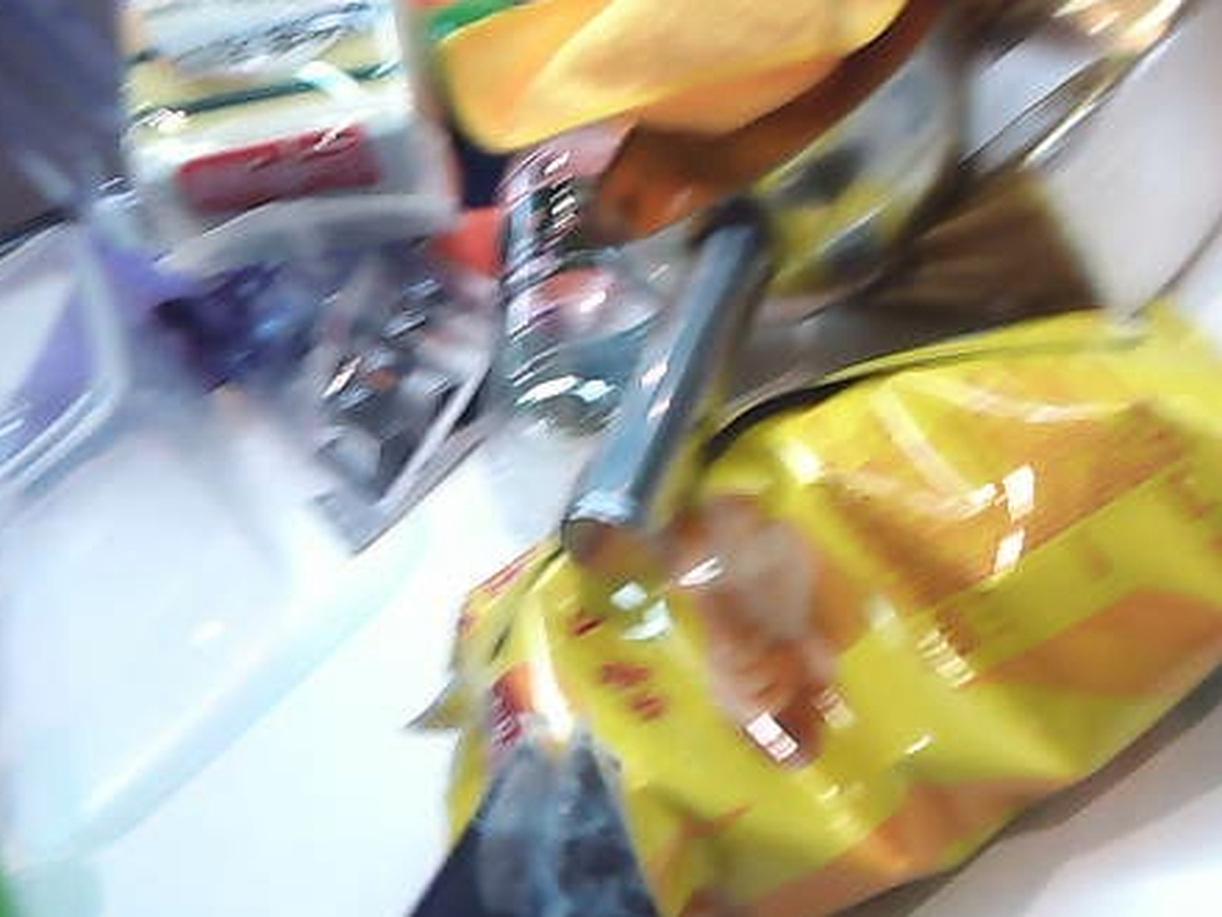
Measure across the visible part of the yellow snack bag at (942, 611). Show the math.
Actual size: about 8.3 cm
Edge pixels: (806, 393), (1053, 789)
Size in pixels = sqrt((1053 - 806)^2 + (789 - 393)^2) = 467 px
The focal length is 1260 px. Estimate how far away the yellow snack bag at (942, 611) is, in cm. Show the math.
Depth = focal length * actual size / size in pixels = 1260 * 8.3 / 467 = 22.4 cm
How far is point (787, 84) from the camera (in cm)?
36.7
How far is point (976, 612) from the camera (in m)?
0.218
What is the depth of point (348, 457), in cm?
47.7
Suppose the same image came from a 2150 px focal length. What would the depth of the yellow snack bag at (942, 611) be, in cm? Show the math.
Depth = focal length * actual size / size in pixels = 2150 * 8.3 / 467 = 38.2 cm
